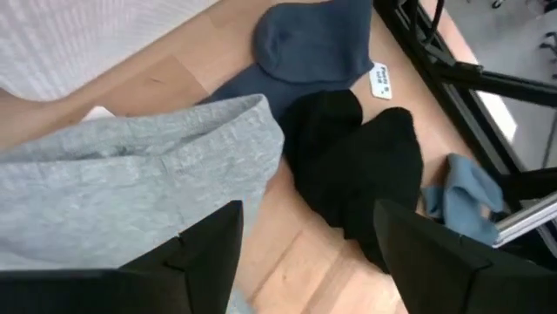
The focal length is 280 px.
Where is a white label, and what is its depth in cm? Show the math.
Position in the image: (379, 79)
Endpoints: (377, 62), (382, 98)
Apparent span = sqrt((382 - 377)^2 + (98 - 62)^2) = 36 px
True span ≈ 4.9 cm
Depth = focal length * true span / apparent span = 280 * 4.9 / 36 = 38.1 cm
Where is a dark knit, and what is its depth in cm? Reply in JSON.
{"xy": [357, 164], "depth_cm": 25.5}
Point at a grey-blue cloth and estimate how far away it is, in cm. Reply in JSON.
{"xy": [471, 190], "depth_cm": 33.9}
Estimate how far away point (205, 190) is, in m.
0.217
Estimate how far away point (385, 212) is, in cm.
9.5
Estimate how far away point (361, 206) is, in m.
0.246
